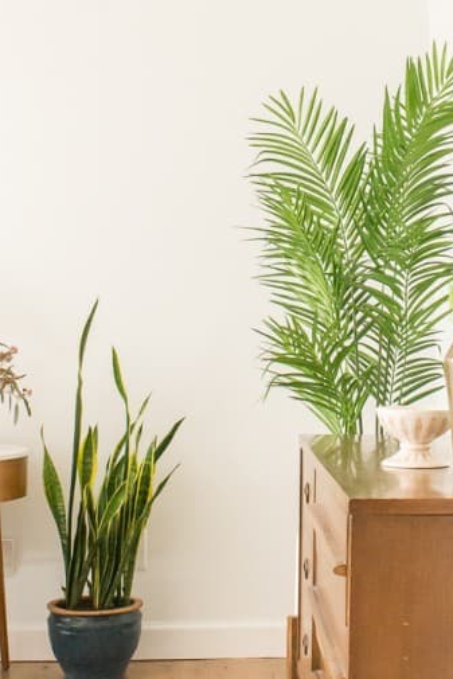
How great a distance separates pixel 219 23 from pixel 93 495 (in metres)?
1.80

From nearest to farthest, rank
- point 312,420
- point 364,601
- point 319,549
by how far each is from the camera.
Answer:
point 364,601 < point 319,549 < point 312,420

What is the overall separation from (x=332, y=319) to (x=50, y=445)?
136cm

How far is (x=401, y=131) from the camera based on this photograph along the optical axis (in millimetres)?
3023

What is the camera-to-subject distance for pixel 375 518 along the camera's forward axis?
1.70 meters

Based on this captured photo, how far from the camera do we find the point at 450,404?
211cm

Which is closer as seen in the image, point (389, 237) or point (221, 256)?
point (389, 237)

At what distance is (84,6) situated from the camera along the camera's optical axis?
3.92m

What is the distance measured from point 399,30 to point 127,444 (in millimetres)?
1850

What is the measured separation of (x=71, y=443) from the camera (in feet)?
12.7

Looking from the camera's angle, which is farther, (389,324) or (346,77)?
(346,77)

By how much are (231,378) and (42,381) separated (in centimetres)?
69

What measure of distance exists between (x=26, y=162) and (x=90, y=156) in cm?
24

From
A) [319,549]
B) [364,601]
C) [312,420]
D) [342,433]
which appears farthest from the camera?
[312,420]

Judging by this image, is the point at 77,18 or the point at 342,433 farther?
the point at 77,18

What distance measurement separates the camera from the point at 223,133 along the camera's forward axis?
388 centimetres

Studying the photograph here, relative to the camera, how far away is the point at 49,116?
3900mm

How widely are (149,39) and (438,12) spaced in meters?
1.07

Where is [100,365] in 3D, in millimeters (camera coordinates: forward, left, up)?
(3853, 461, -94)

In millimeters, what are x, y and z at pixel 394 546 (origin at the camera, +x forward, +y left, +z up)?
(1704, -277, -341)

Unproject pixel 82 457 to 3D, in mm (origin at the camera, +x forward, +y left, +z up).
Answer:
(3497, 476, -393)

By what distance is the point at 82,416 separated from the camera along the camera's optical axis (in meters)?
3.80

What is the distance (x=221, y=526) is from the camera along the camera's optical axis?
382 centimetres
